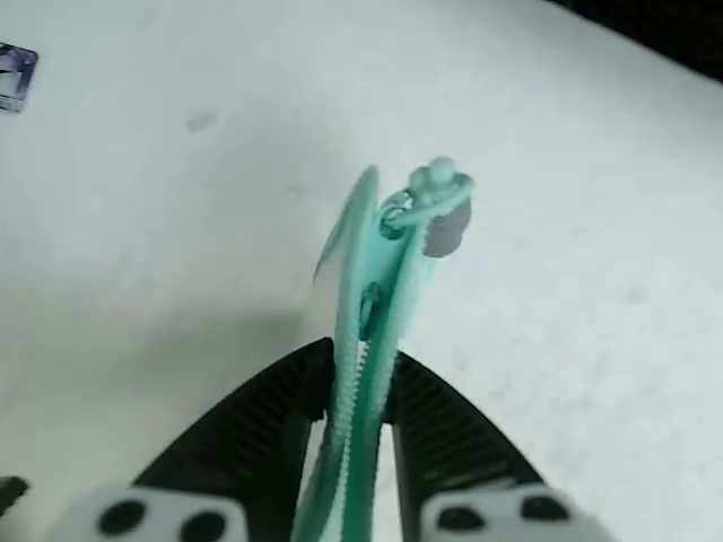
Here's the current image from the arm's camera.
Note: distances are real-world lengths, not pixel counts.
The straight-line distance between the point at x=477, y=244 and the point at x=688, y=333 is fifteen centimetres.
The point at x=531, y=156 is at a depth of thirty-seven centimetres.
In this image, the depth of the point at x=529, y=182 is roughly thirty-seven centimetres.
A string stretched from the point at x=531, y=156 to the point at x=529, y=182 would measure two centimetres.
